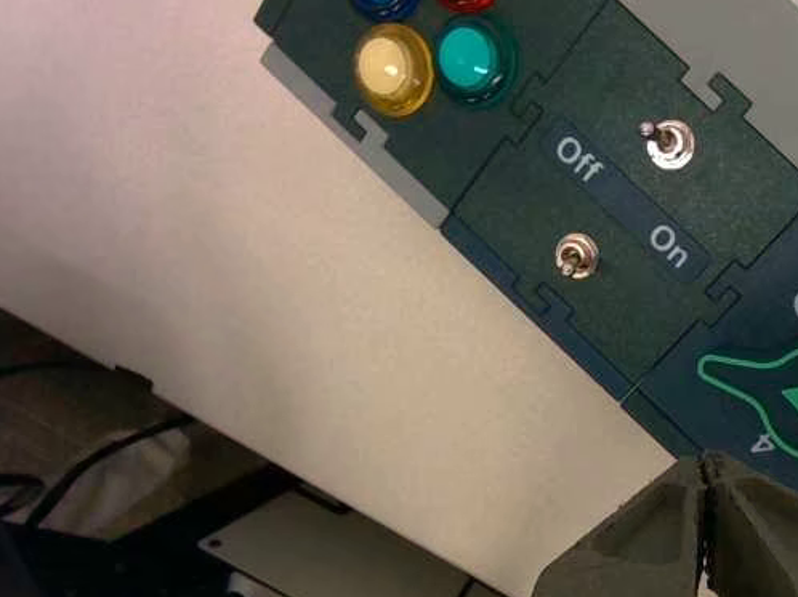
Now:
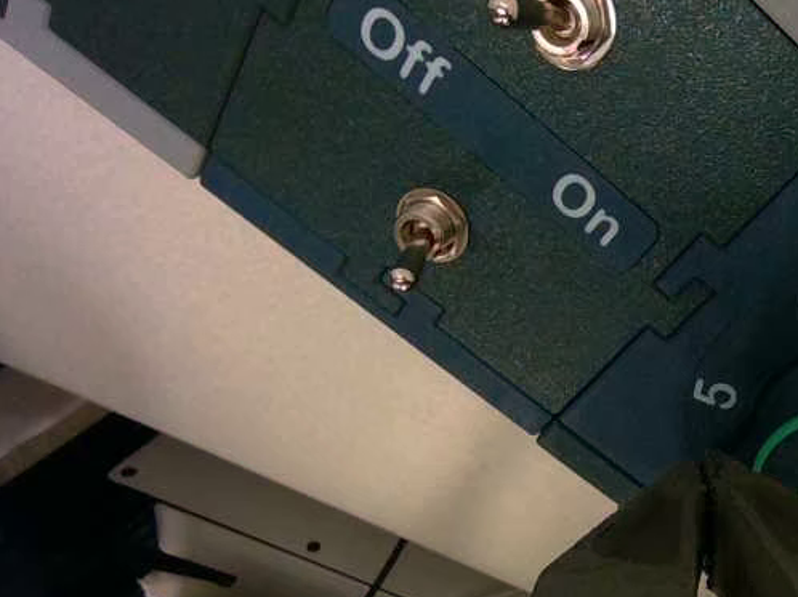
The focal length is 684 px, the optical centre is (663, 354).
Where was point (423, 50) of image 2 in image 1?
[589, 158]
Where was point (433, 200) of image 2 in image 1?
[581, 240]
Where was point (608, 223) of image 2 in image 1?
[680, 253]
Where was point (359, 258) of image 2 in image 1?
[527, 276]
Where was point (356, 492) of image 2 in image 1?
[439, 525]
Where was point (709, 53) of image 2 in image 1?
[741, 162]
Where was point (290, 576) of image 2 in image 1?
out of view
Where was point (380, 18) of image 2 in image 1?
[569, 142]
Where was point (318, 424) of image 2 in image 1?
[422, 462]
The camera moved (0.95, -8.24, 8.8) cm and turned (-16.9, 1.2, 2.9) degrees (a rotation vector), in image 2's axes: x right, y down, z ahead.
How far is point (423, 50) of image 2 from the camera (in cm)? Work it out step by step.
In image 1: (589, 158)
Lens distortion: small
Corrected for the turn = (589, 158) rotated by (16.9, -1.2, -2.9) degrees = (546, -84)
Parallax in y = -84 - 50 = -134 px
Pixels from centre = -84 - 354 = -438 px
Depth = (focal length × move down - pixels from centre × move ahead) / parallax = (684 × (-8.24) - (-438) × 8.8) / (-134) = (-5636.16 - (-3854.4)) / (-134) = -1781.76 / (-134) = 13.3 cm
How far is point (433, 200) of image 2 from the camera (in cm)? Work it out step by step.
In image 1: (581, 240)
Lens distortion: small
Corrected for the turn = (581, 240) rotated by (16.9, -1.2, -2.9) degrees = (546, 20)
Parallax in y = 20 - 200 = -180 px
Pixels from centre = 20 - 354 = -334 px
Depth = (focal length × move down - pixels from centre × move ahead) / parallax = (684 × (-8.24) - (-334) × 8.8) / (-180) = (-5636.16 - (-2939.2)) / (-180) = -2696.96 / (-180) = 15.0 cm
